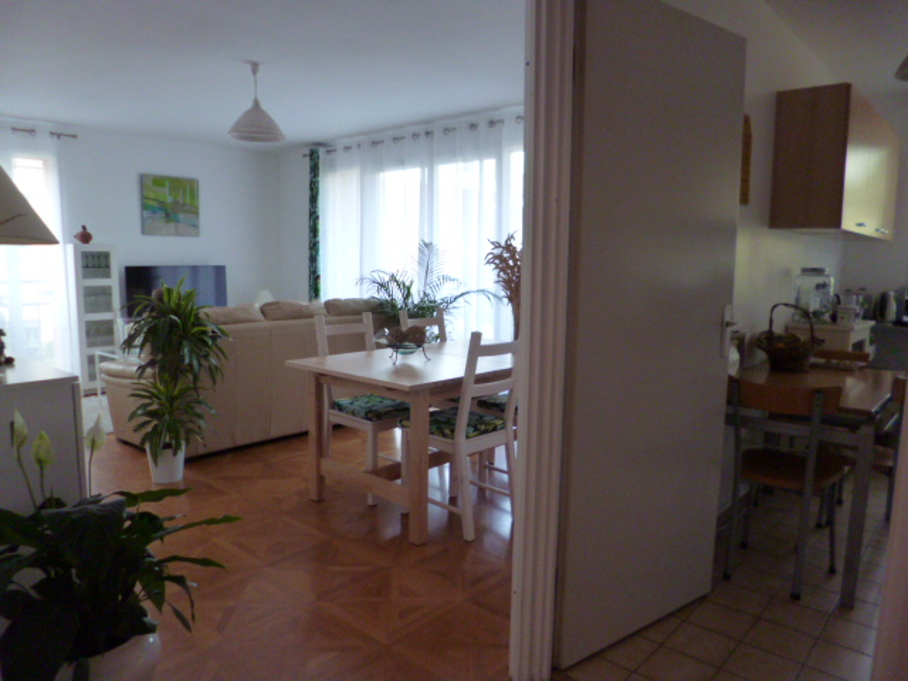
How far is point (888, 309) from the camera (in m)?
4.12
